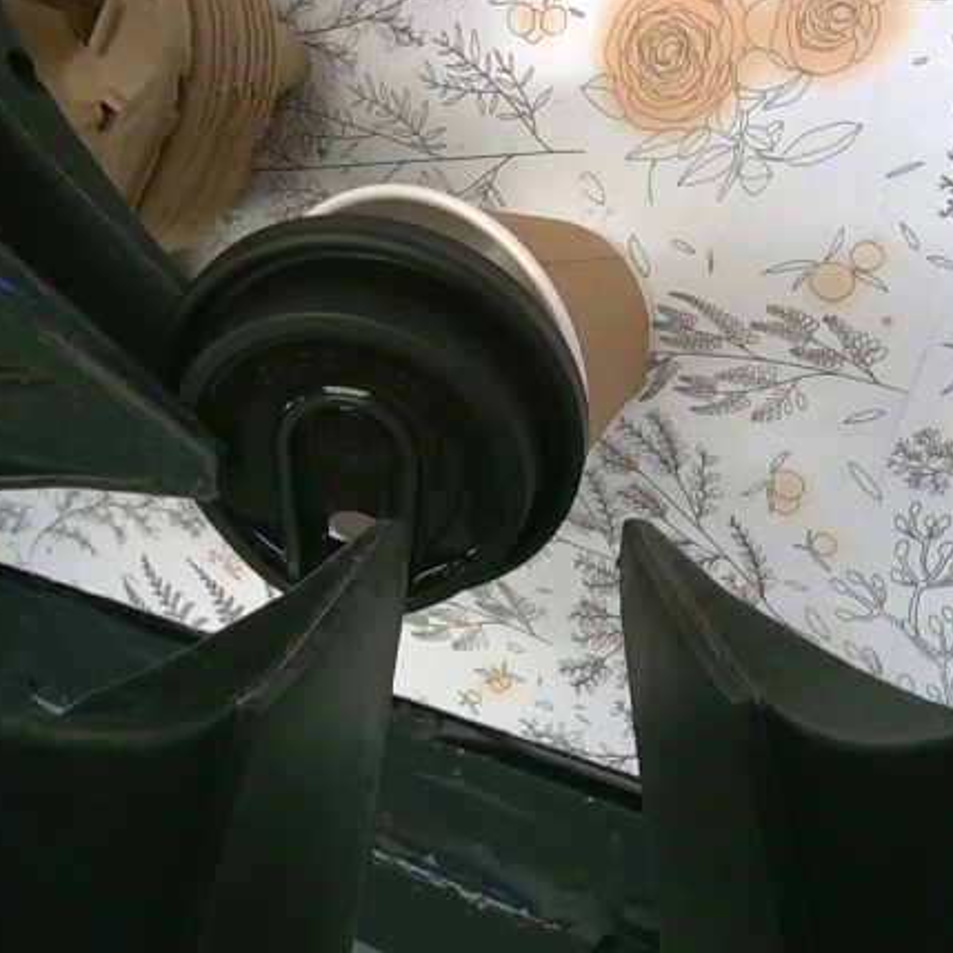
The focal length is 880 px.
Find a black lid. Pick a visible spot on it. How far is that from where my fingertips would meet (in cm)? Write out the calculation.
Where the fingertips would meet: at (510, 542), depth ≈ 14.9 cm
Black lid: at (376, 374), depth ≈ 15.4 cm
Forward = object depth - fingertip depth = 15.4 - 14.9 = 0.5 cm
Right of the fingertips ≈ -2.4 cm
Down from the fingertips ≈ -2.9 cm
Total distance = sqrt(forward^2 + right^2 + down^2) = sqrt(0.5^2 + (-2.4)^2 + (-2.9)^2) = 3.8 cm
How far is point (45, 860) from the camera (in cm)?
4.5
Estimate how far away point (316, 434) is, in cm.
16.6
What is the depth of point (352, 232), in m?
0.151
